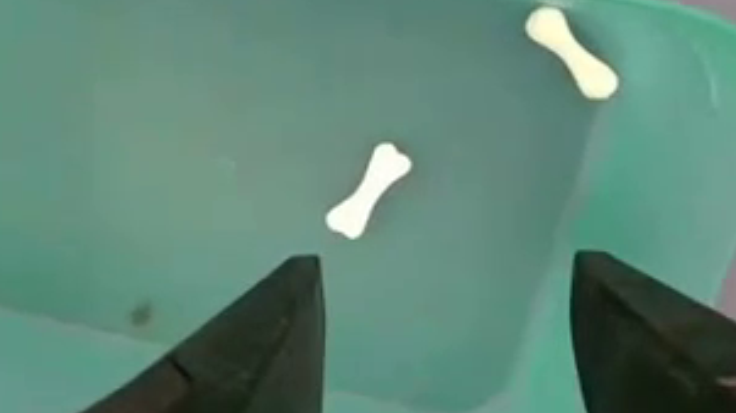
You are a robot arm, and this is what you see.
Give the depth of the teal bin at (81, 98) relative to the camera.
0.194 metres

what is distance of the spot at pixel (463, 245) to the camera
0.200 metres

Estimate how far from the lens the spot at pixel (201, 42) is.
0.189 metres

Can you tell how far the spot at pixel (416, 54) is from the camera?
0.187 metres

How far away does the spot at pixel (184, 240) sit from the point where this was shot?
0.204 metres

